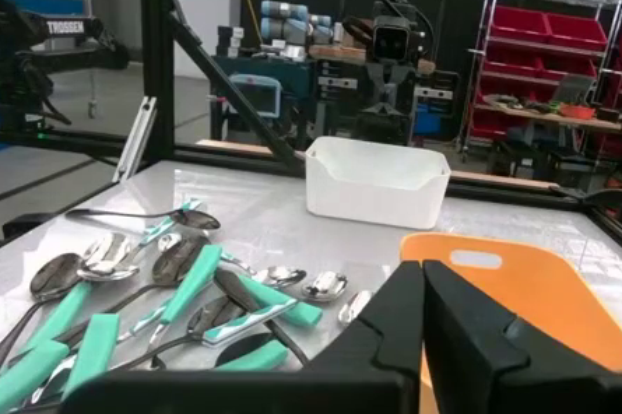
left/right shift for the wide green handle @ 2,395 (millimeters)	left 218
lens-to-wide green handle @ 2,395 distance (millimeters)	249
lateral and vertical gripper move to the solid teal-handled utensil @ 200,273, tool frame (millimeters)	left 164; down 145
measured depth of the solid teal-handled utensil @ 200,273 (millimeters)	398
